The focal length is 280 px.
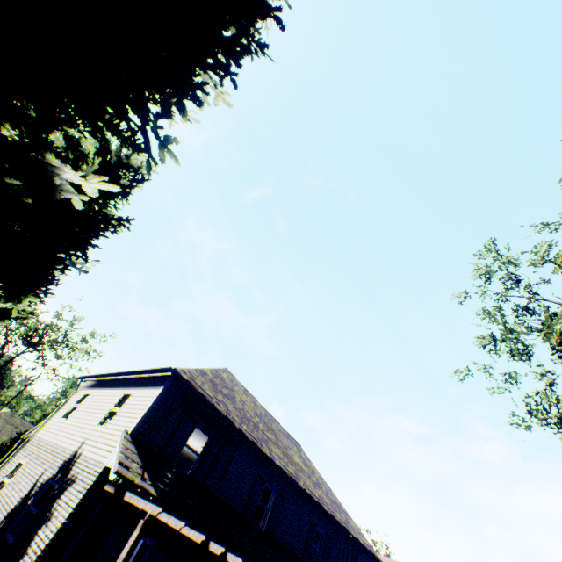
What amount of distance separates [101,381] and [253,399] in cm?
942

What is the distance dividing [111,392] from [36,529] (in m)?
5.54

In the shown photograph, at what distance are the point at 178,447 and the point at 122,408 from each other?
285cm

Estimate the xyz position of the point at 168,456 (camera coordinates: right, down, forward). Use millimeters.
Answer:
(-4119, 6395, 10258)

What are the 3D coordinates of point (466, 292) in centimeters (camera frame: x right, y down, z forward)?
(1104, 70, 1670)

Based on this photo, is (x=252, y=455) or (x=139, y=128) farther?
(x=252, y=455)

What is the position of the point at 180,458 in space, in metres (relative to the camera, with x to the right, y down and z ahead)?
(-7.28, 12.88, 20.36)

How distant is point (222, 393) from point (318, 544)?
56.1ft

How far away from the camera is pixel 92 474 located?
8.81 meters

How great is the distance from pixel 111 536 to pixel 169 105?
11.8m

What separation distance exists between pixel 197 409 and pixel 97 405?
5.37m

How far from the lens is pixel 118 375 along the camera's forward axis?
13.7m

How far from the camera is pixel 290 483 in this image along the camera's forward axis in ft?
47.2

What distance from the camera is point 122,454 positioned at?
8.56 meters

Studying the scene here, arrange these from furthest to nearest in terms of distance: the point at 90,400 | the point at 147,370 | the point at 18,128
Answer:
the point at 90,400 > the point at 147,370 > the point at 18,128

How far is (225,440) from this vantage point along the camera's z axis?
1223cm

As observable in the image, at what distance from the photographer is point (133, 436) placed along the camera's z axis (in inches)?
376

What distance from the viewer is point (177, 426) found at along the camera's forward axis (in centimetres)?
1078

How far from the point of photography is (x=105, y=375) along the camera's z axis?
1456 centimetres

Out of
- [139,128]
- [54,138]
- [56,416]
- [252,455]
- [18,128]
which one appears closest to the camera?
[18,128]

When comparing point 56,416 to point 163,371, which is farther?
point 56,416

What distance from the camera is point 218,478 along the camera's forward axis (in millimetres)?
11570
